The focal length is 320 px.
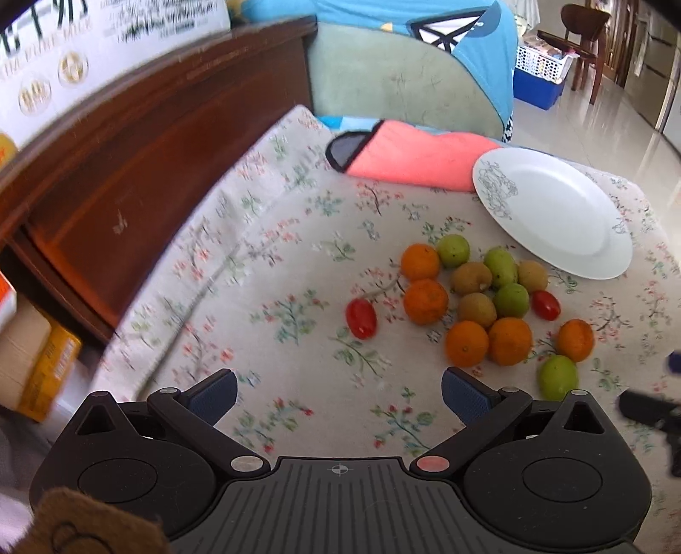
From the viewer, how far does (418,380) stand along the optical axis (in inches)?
7.91

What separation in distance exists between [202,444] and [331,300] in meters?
0.181

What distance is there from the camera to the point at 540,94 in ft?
4.001

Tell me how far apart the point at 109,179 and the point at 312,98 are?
0.385 meters

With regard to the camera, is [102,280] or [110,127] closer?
[110,127]

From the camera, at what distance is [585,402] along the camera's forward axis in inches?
2.90

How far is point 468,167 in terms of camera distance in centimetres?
31.2

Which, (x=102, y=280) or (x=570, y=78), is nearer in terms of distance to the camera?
(x=102, y=280)

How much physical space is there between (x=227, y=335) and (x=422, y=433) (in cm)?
15.7

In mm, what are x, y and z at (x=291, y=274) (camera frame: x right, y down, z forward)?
(-41, -17, 261)

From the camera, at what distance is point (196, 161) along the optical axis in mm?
268

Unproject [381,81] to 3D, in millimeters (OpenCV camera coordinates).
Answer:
(61, -326, 404)

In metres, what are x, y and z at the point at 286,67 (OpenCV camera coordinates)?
(-0.076, -0.311, 0.351)

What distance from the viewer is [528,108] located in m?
1.260

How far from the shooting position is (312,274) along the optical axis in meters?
0.258

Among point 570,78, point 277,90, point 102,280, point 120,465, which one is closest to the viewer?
point 120,465

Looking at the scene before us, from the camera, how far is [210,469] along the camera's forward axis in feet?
0.186

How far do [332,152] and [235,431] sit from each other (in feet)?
1.100

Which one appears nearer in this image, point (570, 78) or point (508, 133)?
point (508, 133)

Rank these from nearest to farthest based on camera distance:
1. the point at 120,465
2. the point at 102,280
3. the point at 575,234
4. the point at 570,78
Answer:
the point at 120,465, the point at 102,280, the point at 575,234, the point at 570,78

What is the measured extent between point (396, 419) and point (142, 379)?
18.2cm

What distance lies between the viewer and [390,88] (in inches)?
16.18

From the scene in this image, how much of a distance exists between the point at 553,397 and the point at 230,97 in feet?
1.295
